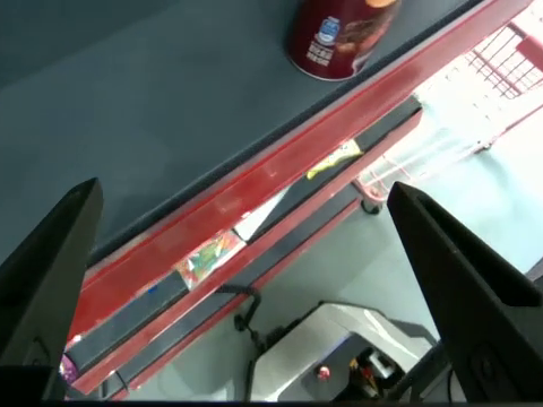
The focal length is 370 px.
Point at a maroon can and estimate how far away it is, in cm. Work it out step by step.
Pixel: (339, 26)
Opposite edges: (290, 40), (378, 40)
Size in the image = 378 - 290 = 88 px
True size ≈ 6.0 cm
Depth = focal length * true size / size in the image = 370 * 6.0 / 88 = 25.2 cm
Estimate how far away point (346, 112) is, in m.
0.280
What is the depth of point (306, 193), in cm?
70.8
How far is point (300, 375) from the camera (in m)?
0.889
